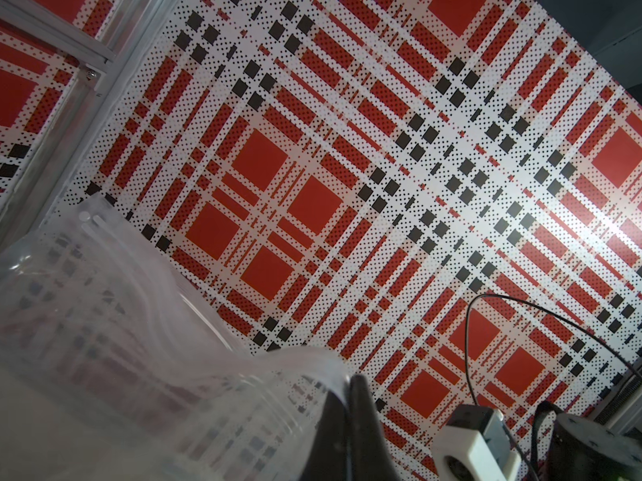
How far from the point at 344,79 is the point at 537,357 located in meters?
0.586

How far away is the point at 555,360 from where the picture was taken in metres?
0.474

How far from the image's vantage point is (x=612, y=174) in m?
0.415

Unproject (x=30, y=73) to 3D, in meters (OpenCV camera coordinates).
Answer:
(-0.375, -0.204, 0.385)

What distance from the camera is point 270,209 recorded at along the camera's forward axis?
47.2 cm

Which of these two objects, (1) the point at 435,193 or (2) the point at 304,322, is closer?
(1) the point at 435,193

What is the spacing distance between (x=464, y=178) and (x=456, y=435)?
375mm

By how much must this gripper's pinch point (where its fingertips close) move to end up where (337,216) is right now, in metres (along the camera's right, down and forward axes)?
(0.021, -0.088, 0.369)

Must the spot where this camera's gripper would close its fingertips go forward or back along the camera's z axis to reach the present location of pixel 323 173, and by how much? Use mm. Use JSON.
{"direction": "forward", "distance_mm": 360}

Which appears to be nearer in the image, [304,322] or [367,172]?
[367,172]

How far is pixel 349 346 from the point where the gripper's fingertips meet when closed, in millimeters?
428

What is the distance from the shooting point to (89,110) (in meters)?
0.449

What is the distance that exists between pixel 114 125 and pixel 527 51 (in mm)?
679

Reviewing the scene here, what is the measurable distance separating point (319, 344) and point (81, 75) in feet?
1.779

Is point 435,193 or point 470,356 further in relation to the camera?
point 470,356

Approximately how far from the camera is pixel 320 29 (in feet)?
1.391

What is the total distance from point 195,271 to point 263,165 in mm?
214

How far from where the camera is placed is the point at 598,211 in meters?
0.426

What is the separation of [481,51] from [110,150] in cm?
62.5

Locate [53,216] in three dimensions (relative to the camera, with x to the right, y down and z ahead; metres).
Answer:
(-0.459, -0.039, 0.510)

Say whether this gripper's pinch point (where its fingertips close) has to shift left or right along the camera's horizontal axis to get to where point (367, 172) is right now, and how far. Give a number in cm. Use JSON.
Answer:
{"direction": "right", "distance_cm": 7.1}

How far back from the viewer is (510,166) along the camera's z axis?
1.403 feet

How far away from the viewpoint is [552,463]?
0.201m

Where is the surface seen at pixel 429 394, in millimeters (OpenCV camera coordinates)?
(209, 277, 503)

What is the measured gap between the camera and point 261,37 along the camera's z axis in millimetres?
433
